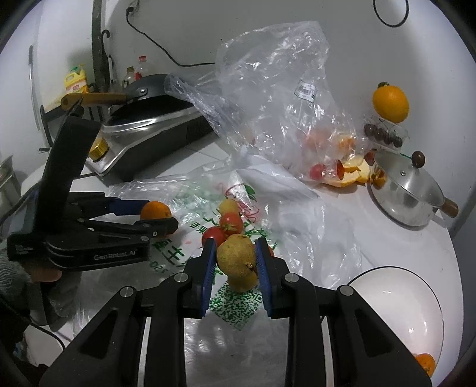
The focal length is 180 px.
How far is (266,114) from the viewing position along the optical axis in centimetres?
25.8

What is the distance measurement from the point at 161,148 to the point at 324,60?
336 millimetres

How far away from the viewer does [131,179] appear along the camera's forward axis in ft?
0.996

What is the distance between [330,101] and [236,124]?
171 mm

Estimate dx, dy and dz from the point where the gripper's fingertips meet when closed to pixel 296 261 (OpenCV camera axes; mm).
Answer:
(63, 33, 45)

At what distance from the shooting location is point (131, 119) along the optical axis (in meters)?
0.320

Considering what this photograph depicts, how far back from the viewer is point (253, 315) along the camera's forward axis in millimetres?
138

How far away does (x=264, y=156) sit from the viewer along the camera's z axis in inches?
10.65

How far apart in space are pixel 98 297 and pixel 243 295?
157 millimetres

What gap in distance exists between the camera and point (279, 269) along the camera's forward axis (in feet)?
0.276

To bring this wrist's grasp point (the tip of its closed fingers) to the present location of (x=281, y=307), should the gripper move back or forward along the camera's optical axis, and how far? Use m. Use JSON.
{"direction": "back", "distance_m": 0.067}

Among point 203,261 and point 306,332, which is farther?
point 203,261

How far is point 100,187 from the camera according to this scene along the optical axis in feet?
0.967

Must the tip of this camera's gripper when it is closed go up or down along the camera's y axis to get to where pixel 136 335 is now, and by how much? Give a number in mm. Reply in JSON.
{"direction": "down", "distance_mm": 17}

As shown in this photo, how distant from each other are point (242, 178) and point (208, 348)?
18.6 centimetres

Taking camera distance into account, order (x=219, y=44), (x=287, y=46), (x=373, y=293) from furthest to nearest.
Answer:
(x=219, y=44) > (x=287, y=46) > (x=373, y=293)

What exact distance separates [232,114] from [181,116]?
4.02 inches

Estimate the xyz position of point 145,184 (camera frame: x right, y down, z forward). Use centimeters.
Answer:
(-12.6, -1.5, 23.8)

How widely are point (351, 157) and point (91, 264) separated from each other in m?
0.416

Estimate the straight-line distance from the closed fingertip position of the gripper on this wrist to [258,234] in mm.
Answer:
87

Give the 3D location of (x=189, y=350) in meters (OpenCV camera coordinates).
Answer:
(-0.038, 0.131, 0.110)

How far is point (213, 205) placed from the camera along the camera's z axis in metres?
0.241

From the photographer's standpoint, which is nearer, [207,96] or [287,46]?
[287,46]

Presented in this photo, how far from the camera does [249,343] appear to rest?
11.7cm

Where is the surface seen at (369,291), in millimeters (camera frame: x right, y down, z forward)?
(132, 95, 126)

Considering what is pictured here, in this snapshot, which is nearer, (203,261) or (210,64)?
(203,261)

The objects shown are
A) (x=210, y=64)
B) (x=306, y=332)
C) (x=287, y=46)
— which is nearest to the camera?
(x=306, y=332)
